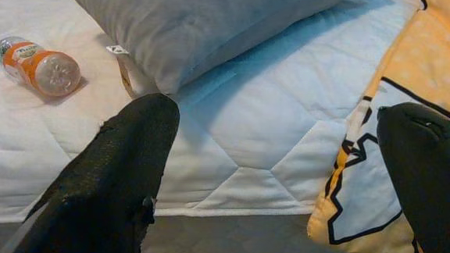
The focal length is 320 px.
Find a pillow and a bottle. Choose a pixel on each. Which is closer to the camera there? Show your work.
Pillow: pixel (188, 0), depth: about 32.1 cm
Bottle: pixel (51, 72), depth: about 38.5 cm
Comparison: 32.1 < 38.5
Answer: pillow
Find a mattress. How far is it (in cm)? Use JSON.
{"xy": [262, 128], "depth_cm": 36.8}
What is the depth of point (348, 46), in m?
0.44
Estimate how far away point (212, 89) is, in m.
0.40
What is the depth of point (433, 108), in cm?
34.9
